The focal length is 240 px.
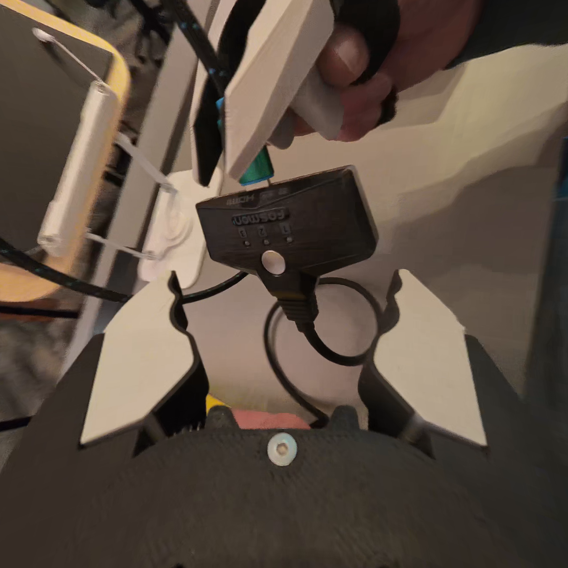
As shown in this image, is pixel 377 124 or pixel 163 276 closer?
pixel 163 276

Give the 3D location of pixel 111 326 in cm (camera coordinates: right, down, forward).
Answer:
(-6.1, 1.5, 8.4)

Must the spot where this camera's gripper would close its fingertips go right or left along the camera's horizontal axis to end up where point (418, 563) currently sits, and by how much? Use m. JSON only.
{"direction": "right", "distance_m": 0.020}

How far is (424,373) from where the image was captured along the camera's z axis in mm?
68

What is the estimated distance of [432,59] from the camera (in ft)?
0.493

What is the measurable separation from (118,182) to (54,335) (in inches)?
60.74

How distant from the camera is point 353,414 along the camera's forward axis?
5.8 cm

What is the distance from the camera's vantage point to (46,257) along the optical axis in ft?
0.895

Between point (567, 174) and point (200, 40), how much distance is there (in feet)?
1.326

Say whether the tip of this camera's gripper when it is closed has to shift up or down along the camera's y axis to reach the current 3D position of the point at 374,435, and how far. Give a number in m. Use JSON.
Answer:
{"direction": "down", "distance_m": 0.043}

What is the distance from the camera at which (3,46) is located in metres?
0.270

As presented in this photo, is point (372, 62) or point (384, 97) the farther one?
point (384, 97)

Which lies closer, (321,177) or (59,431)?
(59,431)

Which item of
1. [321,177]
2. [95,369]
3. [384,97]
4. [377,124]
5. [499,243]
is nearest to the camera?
[95,369]

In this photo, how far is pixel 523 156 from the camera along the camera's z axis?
22.0cm

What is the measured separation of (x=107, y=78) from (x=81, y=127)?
3.31 inches

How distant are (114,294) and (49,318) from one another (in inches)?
112.67

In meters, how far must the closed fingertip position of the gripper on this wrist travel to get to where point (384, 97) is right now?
0.122

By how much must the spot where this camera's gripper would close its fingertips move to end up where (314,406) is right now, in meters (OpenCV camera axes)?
(0.034, 0.146, 0.122)

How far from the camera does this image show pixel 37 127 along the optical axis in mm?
271

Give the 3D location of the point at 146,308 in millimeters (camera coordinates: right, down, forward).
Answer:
(-53, 10, 92)

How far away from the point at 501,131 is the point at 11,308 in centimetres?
221.5

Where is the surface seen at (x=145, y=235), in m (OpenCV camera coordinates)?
(-0.291, -0.101, 0.499)

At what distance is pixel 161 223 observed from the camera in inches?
18.58

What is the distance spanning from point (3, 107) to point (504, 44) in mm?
470

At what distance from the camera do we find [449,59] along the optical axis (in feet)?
0.510

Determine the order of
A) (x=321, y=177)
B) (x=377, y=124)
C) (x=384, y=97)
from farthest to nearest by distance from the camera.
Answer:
(x=377, y=124)
(x=384, y=97)
(x=321, y=177)
